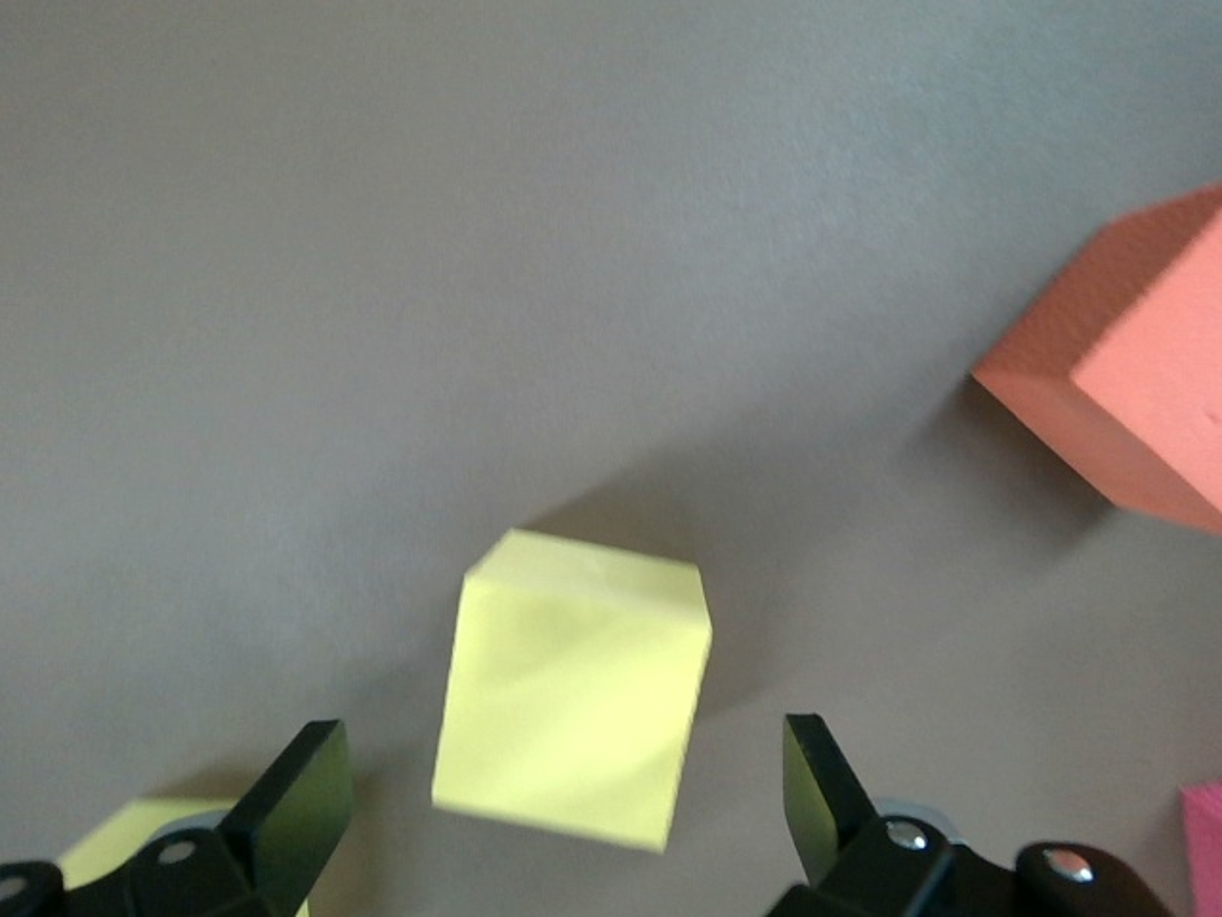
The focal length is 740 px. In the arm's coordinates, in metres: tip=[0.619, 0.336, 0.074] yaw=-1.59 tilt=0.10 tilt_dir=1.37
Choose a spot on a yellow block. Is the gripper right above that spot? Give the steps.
Yellow block: at (575, 690)
Where the gripper would land: (577, 698)
Offset right in the picture ≈ -0.001 m
Offset up in the picture ≈ 0.001 m
Picture right, in the arm's axes = (cos(yaw), sin(yaw)) = (cos(-1.59), sin(-1.59)) = (-0.019, -1.000)
Picture up, in the arm's axes = (-sin(yaw), cos(yaw)) = (1.000, -0.019)
Move = offset right × picture right + offset up × picture up = -0.001 × (-0.019, -1.000) + 0.001 × (1.000, -0.019) = (0.001, 0.001) m
New position = tip + move = (0.619, 0.336) + (0.001, 0.001) = (0.620, 0.337) m
Distance to move = √(0.001² + 0.001²) = 0.001 m
Lined up (within 0.02 m)? 0.001 < 0.02, so yes
